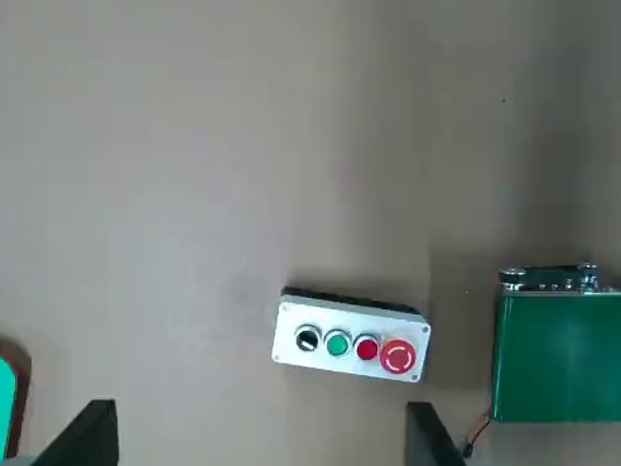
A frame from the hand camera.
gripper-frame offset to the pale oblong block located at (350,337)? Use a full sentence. The TCP reaches the pale oblong block located at (350,337) after a tool-frame translation of 0.067 meters right, 0.094 meters down and 0.377 meters forward.
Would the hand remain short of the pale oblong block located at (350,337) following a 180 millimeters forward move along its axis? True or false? True
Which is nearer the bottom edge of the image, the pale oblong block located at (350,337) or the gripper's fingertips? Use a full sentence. The gripper's fingertips are closer to the bottom edge than the pale oblong block located at (350,337).
